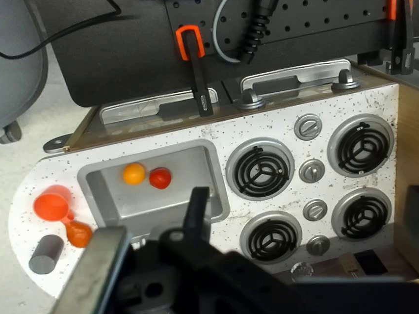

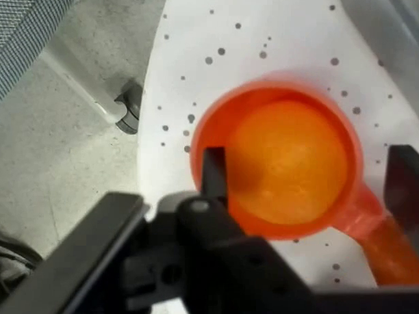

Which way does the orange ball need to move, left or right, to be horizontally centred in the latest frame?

Left

